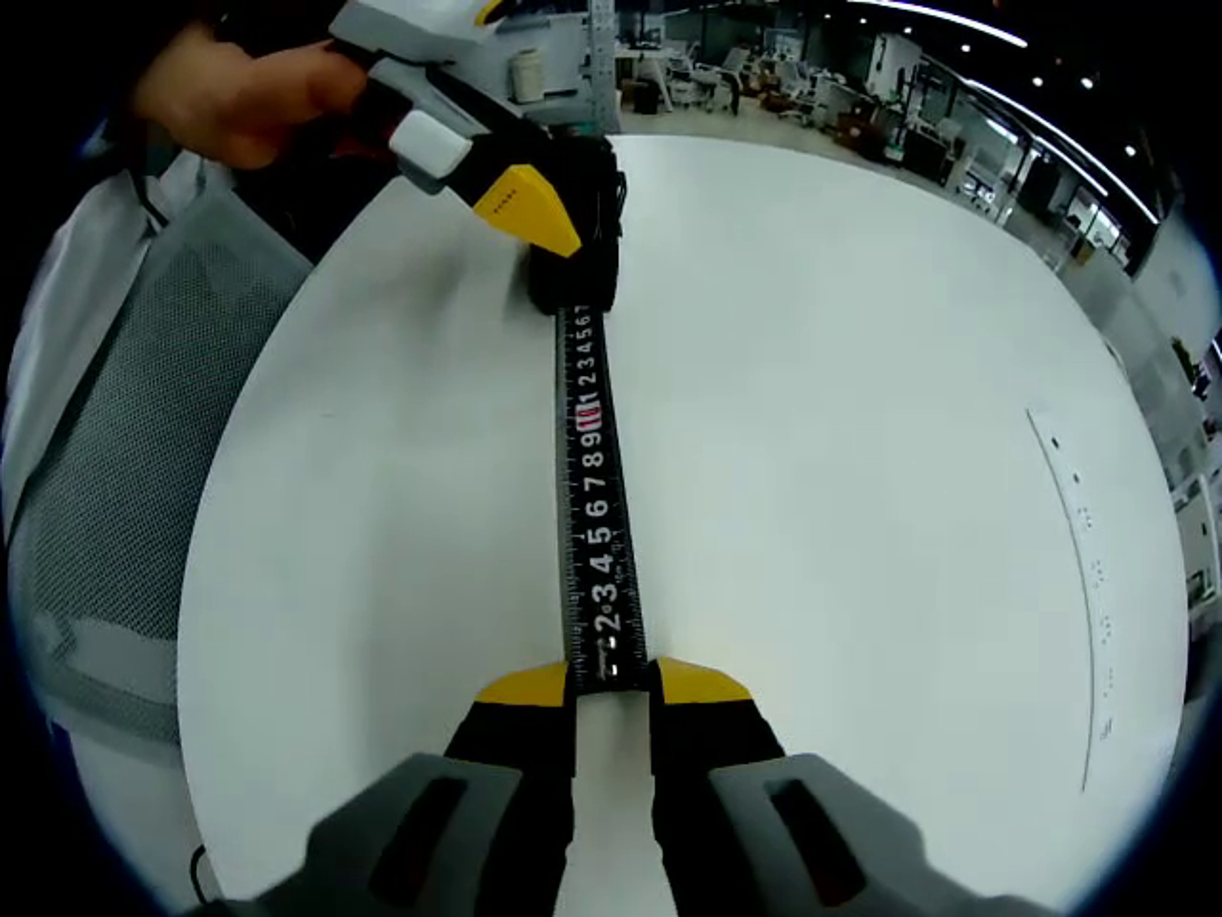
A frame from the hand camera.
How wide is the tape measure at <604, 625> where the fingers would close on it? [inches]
I'd say 0.9 in.
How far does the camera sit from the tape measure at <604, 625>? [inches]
Close to 4.6 in.
